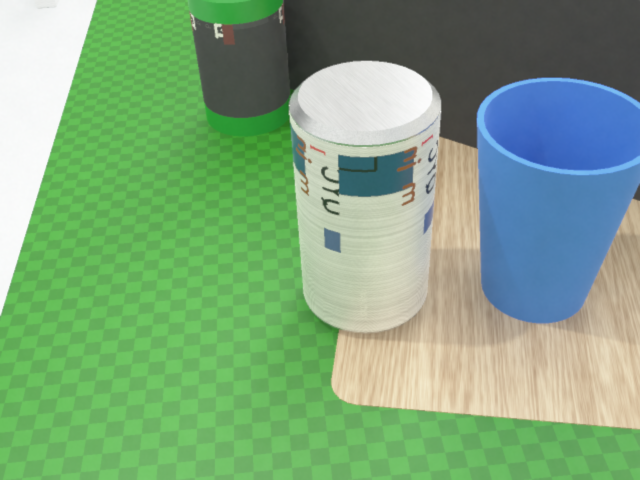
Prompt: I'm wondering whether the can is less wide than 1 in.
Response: nope

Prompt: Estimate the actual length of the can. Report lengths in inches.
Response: around 5.2 in

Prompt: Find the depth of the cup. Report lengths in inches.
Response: around 13.0 in

